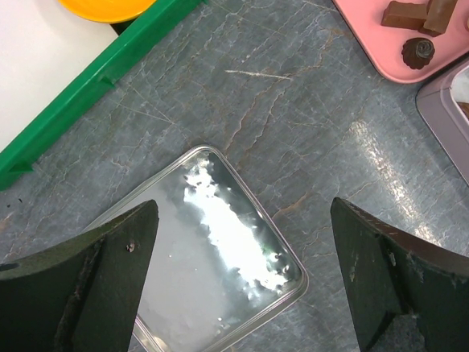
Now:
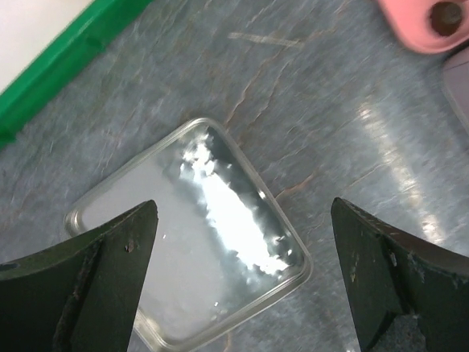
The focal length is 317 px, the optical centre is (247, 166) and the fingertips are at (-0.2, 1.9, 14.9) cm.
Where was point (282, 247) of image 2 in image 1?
[280, 263]
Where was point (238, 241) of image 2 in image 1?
[239, 258]
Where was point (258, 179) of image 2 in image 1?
[255, 200]
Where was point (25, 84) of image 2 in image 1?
[46, 120]
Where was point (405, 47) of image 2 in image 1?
[384, 78]
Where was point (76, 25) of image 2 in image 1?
[92, 68]
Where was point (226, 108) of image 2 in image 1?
[225, 136]
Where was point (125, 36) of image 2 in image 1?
[132, 74]
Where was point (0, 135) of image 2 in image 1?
[18, 166]
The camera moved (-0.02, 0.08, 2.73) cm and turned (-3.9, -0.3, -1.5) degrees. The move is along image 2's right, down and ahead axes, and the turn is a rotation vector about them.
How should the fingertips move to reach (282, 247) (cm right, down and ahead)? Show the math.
Match in image 1: (280, 263)
Lens distortion: small
Corrected for the turn = (280, 263) rotated by (3.9, 0.3, 1.5) degrees = (279, 241)
Disparity in y = 241 - 247 = -6 px, too small to triangulate
Estimated depth ≈ 30.3 cm
Right of the camera = (x - centre x) × depth / focal length = (282 - 247) × 30.3 / 317 = 3.3 cm
Down from the camera = (y - centre y) × depth / focal length = (247 - 166) × 30.3 / 317 = 7.7 cm
Offset = (right, down, depth) - fingertips = (3.3, 7.7, 30.3) - (-0.2, 1.9, 14.9) = (3.5, 5.8, 15.4) cm
Would closing now pinch that exact spot? no
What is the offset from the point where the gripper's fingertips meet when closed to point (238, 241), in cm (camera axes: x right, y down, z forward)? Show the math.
Match in image 1: (239, 258)
Lens distortion: small
Corrected for the turn = (239, 258) rotated by (3.9, 0.3, 1.5) degrees = (239, 235)
Disparity in y = 235 - 241 = -6 px, too small to triangulate
Estimated depth ≈ 30.4 cm
Right of the camera = (x - centre x) × depth / focal length = (238 - 247) × 30.4 / 317 = -0.9 cm
Down from the camera = (y - centre y) × depth / focal length = (241 - 166) × 30.4 / 317 = 7.2 cm
Offset = (right, down, depth) - fingertips = (-0.9, 7.2, 30.4) - (-0.2, 1.9, 14.9) = (-0.7, 5.3, 15.5) cm
Would closing now pinch that exact spot? no
